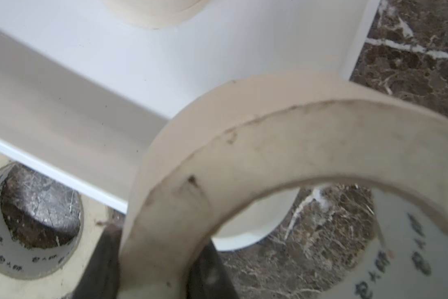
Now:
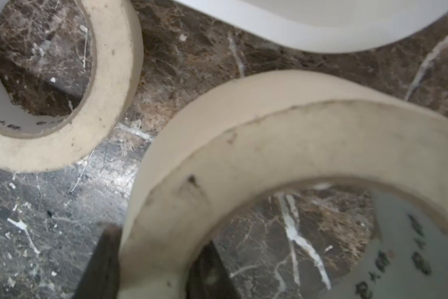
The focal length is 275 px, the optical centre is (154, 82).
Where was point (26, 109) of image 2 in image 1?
[22, 243]
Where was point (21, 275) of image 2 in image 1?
out of view
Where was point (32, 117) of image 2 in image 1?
[28, 252]
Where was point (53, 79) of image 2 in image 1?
[45, 220]
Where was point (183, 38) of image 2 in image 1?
hidden
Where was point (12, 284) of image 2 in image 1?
out of view
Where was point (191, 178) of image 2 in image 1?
moved
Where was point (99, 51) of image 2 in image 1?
[85, 219]
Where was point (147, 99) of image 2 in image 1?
hidden
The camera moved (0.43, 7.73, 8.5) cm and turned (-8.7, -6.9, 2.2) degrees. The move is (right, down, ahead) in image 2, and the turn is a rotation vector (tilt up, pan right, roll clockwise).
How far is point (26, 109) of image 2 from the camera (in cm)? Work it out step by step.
Match in image 1: (22, 243)
Lens distortion: small, but non-square pixels can throw off triangulation
Depth by eye ≈ 17.7 cm
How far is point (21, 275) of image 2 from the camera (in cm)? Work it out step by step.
Match in image 1: out of view, so can't triangulate
Depth by eye ≈ 19.5 cm
